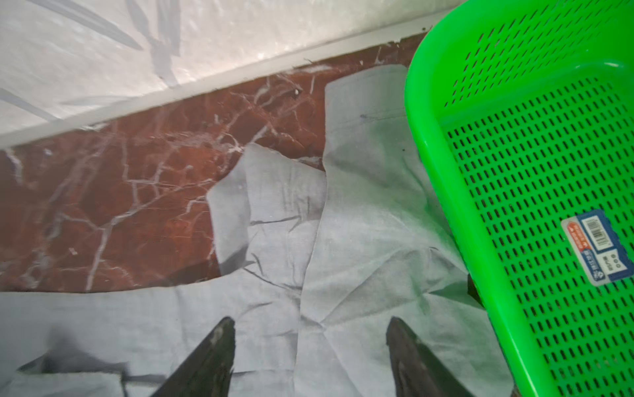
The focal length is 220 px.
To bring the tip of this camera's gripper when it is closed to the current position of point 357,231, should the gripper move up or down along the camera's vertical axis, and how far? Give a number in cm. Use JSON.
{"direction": "up", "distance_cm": 2.5}

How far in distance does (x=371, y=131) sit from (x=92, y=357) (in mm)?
393

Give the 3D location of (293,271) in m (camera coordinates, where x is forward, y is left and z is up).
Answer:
(0.214, 0.015, -0.064)

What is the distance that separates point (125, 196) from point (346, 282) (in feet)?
0.939

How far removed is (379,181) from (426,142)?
90 mm

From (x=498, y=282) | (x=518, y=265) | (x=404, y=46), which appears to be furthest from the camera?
(x=404, y=46)

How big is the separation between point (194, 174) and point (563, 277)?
37.9 cm

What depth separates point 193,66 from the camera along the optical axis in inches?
11.49

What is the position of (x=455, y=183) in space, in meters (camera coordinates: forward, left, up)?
(0.131, -0.086, 0.009)

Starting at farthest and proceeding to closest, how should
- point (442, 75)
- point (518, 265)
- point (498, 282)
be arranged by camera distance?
point (518, 265) → point (442, 75) → point (498, 282)

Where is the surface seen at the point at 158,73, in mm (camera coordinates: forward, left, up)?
(293, 197, 156)

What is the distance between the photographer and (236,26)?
252 millimetres

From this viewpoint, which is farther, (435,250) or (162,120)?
(162,120)

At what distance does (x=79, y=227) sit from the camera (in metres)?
0.285

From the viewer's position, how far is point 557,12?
0.159 meters

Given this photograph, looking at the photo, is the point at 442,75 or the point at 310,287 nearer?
the point at 442,75

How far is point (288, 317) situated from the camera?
0.712ft

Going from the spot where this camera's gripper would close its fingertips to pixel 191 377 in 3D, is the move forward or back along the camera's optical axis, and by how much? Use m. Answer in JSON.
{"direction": "back", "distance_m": 0.030}

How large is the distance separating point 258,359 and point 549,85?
38.1cm

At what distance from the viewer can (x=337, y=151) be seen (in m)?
0.240

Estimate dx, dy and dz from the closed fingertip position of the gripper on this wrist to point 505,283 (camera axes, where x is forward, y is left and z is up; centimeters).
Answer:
(2.6, -10.7, 0.9)

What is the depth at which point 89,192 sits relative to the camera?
29.0cm

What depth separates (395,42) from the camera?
25.5 centimetres

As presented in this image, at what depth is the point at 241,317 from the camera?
0.741 feet

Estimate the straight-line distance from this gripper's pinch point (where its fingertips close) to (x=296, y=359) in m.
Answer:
0.154

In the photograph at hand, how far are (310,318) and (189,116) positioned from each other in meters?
0.264

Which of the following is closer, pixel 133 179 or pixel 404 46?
pixel 404 46
